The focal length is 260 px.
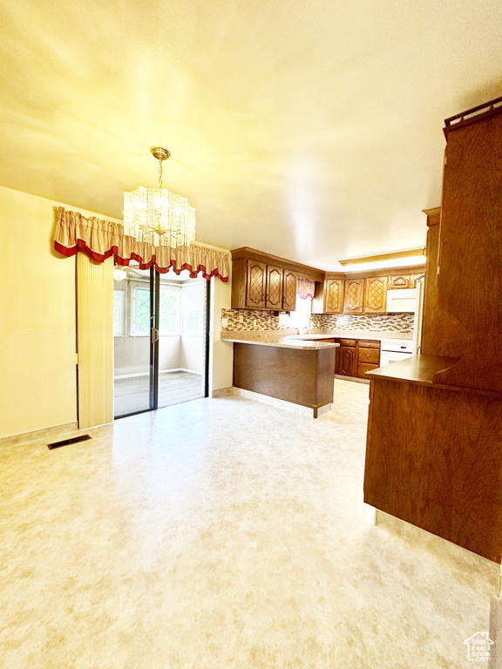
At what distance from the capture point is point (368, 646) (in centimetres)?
98

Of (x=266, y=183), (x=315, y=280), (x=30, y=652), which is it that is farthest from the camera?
(x=315, y=280)

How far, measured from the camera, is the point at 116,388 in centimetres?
425

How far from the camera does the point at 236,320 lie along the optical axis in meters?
4.43

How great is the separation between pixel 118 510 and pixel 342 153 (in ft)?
8.96

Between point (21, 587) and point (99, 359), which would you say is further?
point (99, 359)

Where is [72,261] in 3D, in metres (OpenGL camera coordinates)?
(-1.86, 0.76, -2.71)

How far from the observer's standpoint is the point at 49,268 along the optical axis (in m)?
2.58

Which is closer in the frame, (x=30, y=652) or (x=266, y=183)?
(x=30, y=652)

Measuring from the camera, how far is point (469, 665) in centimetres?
93

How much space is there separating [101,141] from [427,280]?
111 inches

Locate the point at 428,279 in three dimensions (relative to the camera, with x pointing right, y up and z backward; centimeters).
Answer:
(166, 52, -243)

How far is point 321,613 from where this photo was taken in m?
1.09

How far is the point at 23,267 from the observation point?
8.04ft

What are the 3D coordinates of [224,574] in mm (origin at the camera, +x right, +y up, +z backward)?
(-129, -1164, -1261)

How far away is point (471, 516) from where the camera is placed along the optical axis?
4.25ft

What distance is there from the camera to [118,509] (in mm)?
1684

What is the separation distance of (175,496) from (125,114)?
236 centimetres

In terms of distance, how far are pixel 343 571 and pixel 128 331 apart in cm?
374

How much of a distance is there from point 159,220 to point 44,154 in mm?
945

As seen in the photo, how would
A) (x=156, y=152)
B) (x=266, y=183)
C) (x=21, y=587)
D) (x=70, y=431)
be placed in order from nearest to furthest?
1. (x=21, y=587)
2. (x=156, y=152)
3. (x=266, y=183)
4. (x=70, y=431)

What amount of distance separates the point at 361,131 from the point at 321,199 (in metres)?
0.89

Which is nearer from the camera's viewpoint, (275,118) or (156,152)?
(275,118)
